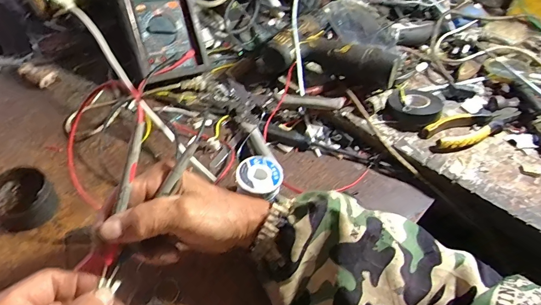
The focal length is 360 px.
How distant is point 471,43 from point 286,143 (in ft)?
1.324

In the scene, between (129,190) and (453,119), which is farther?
(453,119)

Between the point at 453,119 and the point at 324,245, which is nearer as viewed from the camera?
the point at 324,245

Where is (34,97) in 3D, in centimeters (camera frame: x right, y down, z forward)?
(-33.8, -7.9, 51.5)

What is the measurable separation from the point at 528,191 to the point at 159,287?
0.451 metres

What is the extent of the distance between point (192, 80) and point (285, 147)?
18.3 cm

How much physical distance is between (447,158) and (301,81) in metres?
0.228

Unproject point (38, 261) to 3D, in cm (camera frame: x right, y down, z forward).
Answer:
(-23.5, 11.0, 36.3)

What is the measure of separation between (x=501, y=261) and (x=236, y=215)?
14.81 inches

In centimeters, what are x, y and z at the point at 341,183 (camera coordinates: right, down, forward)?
(9.4, 4.1, 47.5)

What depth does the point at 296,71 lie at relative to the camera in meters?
0.536

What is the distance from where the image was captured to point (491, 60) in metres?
0.603

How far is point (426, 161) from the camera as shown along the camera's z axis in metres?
0.475

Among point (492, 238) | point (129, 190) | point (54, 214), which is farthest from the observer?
point (492, 238)

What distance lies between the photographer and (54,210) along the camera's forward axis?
1.336 ft

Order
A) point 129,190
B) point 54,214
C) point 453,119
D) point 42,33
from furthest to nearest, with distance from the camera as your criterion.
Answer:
point 42,33, point 453,119, point 54,214, point 129,190

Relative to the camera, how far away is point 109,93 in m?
0.536

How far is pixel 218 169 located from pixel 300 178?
10.8cm

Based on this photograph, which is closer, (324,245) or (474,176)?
(324,245)

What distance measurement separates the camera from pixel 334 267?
1.031 ft

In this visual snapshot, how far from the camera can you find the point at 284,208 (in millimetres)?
325

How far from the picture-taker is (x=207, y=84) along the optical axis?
56.2 centimetres

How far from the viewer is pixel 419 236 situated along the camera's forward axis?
35.2 cm
